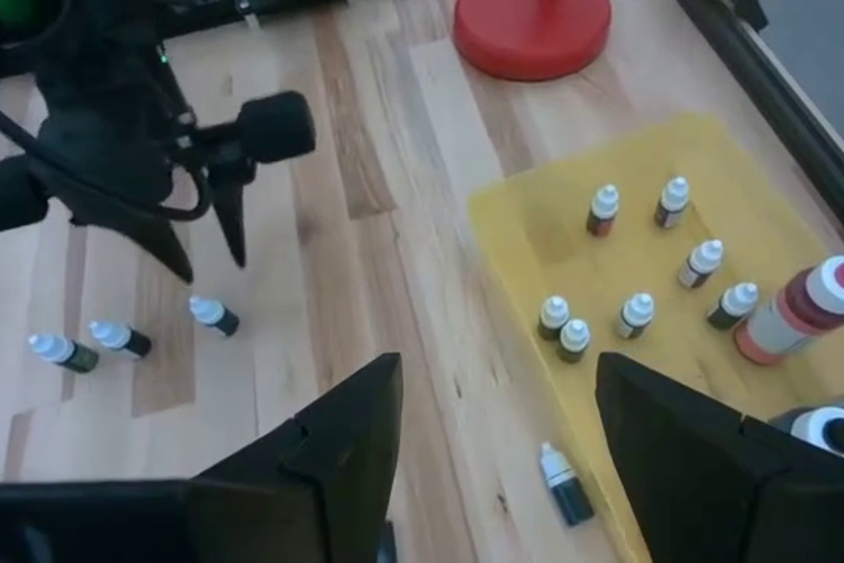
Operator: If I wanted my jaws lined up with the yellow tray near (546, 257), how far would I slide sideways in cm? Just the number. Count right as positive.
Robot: 6.0
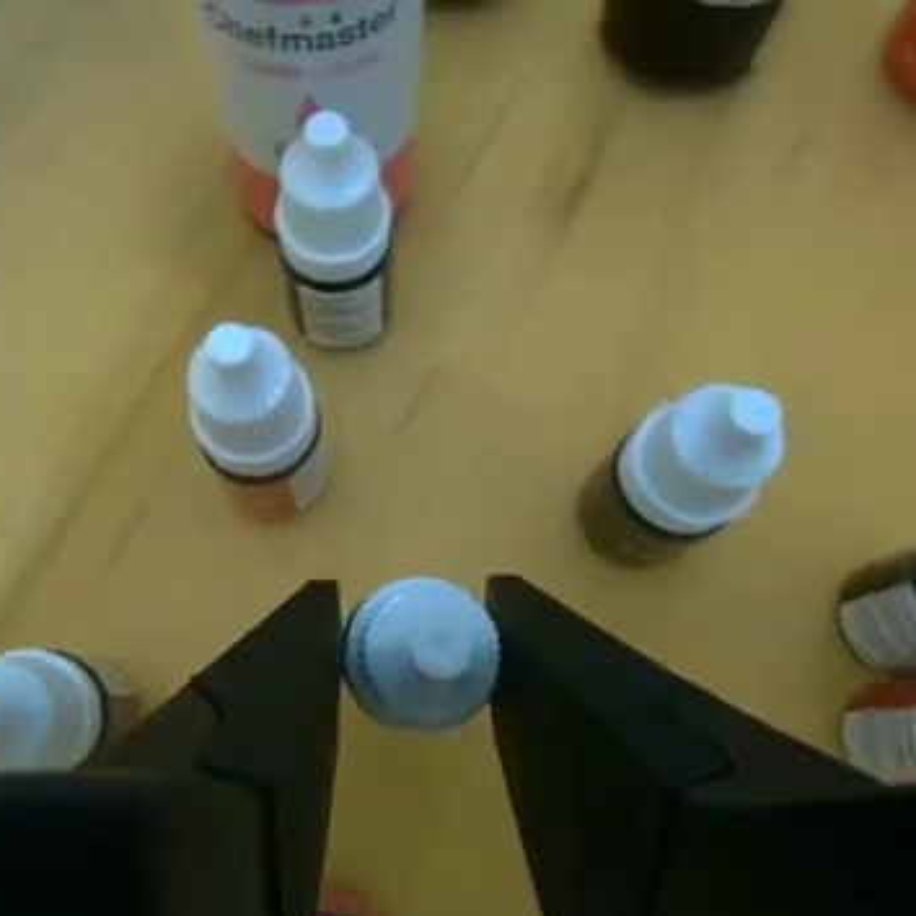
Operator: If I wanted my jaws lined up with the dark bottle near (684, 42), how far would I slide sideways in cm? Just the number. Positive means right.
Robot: 5.5
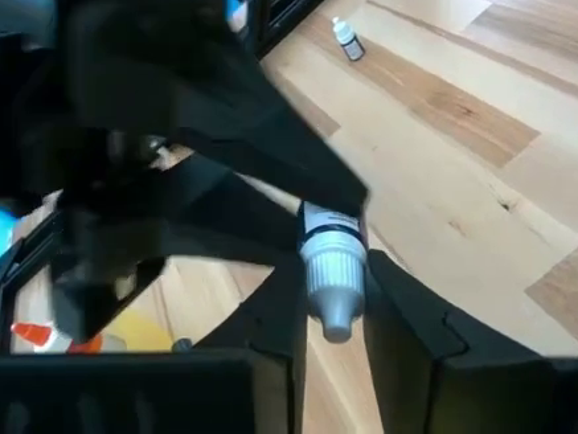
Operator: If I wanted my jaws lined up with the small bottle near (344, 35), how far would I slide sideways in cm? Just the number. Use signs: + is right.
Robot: 3.6
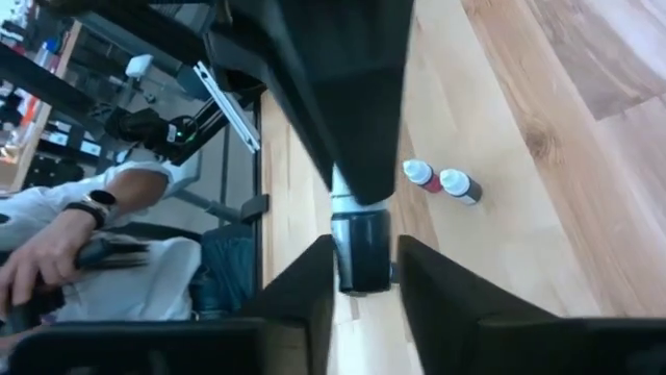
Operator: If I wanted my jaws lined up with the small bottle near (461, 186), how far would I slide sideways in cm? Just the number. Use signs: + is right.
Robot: 8.1
